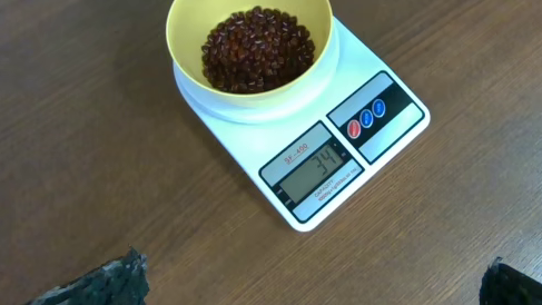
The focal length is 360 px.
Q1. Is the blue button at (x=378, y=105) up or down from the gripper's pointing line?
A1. For pointing at the blue button at (x=378, y=105), the required vertical shift in the end effector's frame is down.

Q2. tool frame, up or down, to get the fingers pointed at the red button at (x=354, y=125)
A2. To aim directly at the red button at (x=354, y=125), the end effector must shift, in its own frame, down.

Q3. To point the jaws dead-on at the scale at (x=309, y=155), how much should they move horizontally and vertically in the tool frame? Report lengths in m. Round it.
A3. The alignment correction needed for the scale at (x=309, y=155) in gripper coordinates is 0.01 m to the left and 0.06 m down.

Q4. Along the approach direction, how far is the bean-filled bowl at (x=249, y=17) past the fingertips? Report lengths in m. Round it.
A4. Approximately 0.25 m.

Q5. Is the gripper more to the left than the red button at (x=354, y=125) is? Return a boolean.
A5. true

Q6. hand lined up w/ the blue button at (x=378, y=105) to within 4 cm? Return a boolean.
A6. false

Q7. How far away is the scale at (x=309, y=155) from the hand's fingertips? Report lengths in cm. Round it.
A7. 20 cm away.

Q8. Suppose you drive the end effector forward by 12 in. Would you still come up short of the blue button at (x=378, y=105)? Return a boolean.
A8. false

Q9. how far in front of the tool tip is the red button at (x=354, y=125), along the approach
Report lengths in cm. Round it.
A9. Approx. 21 cm.

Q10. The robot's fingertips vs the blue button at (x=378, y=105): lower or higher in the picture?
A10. In the picture, the robot's fingertips appear lower than the blue button at (x=378, y=105).

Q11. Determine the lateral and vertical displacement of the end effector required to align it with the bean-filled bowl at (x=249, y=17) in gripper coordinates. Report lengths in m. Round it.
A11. The gripper should go 0.06 m to the left and 0.04 m up.

